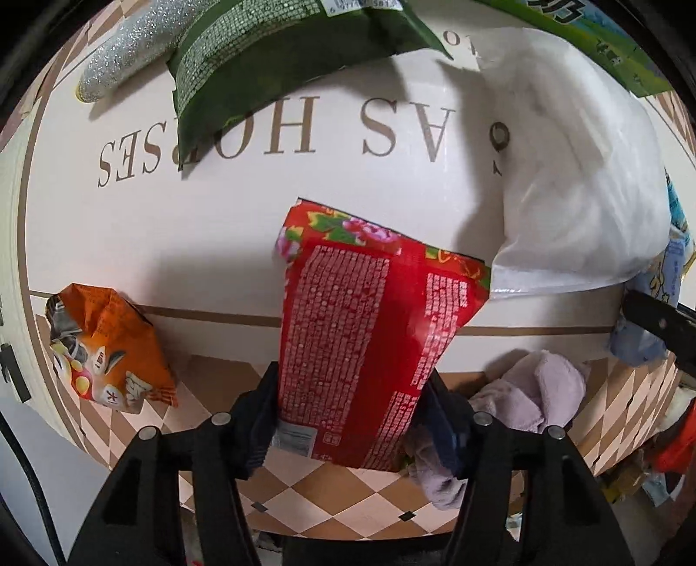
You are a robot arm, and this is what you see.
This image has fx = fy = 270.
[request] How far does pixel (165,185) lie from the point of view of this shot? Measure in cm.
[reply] 9.1 cm.
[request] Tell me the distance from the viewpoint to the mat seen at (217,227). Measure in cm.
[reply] 9.5 cm.
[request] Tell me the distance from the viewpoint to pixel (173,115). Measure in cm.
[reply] 8.2 cm.
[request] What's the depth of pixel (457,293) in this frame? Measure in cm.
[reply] 8.0 cm.
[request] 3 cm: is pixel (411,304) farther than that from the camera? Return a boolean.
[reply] True
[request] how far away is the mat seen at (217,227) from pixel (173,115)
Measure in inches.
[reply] 2.5 in.
